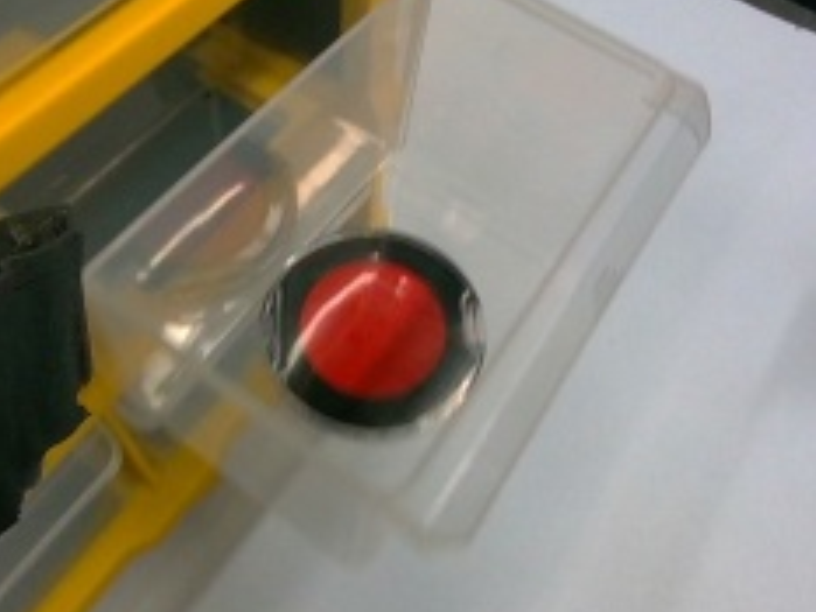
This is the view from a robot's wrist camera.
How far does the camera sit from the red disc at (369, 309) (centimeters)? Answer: 21.4 cm.
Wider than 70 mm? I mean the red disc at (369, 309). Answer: Nope.
